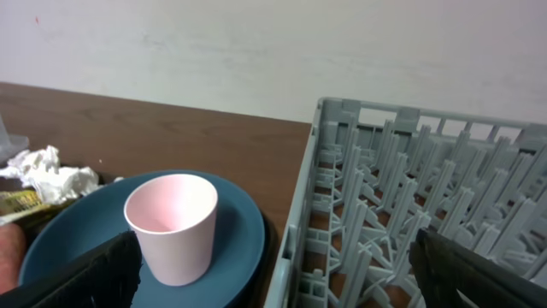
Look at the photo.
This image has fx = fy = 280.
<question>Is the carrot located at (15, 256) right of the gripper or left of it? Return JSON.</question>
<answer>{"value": "left"}</answer>
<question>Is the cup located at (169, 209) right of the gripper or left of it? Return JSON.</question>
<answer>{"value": "left"}</answer>
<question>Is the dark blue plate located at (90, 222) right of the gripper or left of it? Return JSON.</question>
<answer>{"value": "left"}</answer>
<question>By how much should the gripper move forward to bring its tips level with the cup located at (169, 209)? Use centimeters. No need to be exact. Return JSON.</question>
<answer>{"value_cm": 15}</answer>
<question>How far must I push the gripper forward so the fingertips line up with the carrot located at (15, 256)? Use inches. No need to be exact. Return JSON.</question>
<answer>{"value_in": 5}</answer>
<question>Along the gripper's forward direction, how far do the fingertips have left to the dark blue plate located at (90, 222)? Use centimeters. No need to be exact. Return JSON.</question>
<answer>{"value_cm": 16}</answer>
